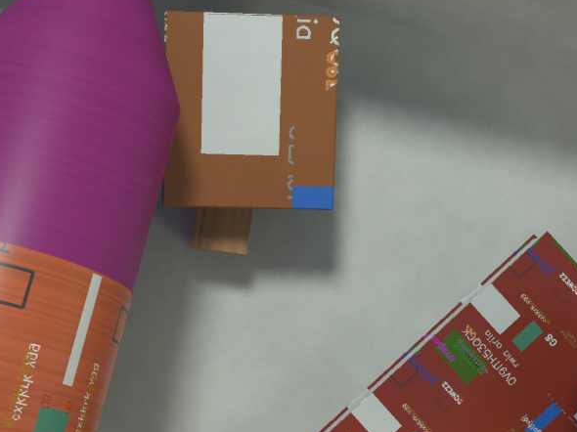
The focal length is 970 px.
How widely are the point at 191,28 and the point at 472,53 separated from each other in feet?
0.51

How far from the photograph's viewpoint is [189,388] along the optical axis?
0.48 meters

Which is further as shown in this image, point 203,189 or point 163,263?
point 163,263

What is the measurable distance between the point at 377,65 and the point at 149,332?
7.01 inches

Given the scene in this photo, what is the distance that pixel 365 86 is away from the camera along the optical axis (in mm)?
495

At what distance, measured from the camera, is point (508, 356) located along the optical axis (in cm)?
46.2

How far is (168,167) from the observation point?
428 millimetres

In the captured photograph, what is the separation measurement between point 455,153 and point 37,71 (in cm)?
23.1

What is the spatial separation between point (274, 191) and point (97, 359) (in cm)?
12.4

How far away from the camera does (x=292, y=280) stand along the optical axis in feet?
1.59

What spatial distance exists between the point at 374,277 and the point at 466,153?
3.10 inches

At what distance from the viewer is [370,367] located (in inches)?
19.04

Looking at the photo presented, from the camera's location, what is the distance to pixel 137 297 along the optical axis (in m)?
0.48

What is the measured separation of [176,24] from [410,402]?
8.09 inches

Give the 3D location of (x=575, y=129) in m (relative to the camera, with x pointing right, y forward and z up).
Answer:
(0.147, 0.496, 0.044)

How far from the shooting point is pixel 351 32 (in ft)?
1.63

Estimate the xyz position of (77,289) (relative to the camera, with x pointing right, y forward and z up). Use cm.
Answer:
(-7.3, 33.5, -2.6)

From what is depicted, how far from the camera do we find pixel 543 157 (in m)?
0.49

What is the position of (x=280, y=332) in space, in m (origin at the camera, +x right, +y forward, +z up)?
(-0.004, 0.484, -0.058)
